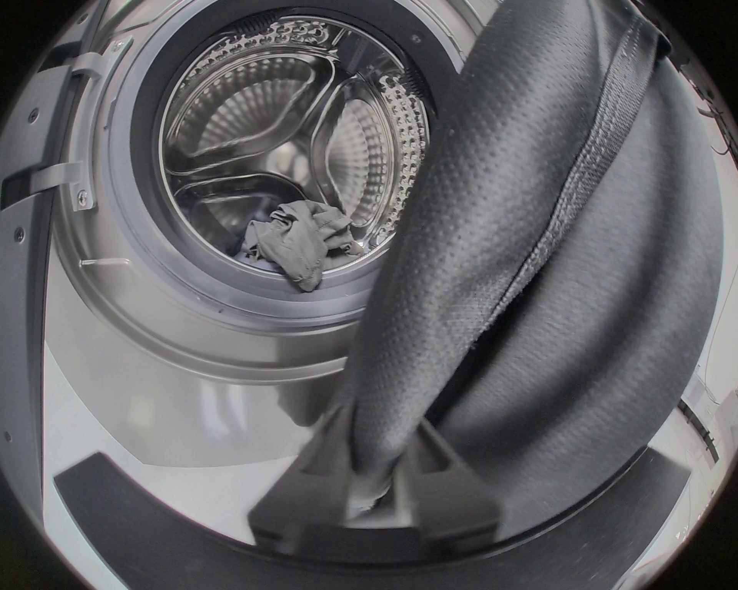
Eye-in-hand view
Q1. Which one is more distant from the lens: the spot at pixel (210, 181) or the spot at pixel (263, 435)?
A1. The spot at pixel (210, 181)

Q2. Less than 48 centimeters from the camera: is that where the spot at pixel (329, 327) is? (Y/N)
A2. Y

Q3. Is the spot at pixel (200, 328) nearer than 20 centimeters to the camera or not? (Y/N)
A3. Y

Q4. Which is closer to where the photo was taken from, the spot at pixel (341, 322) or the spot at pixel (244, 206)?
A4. The spot at pixel (341, 322)

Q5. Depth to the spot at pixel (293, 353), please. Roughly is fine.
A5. 19 centimeters

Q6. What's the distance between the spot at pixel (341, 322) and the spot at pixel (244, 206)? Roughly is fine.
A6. 34 centimeters

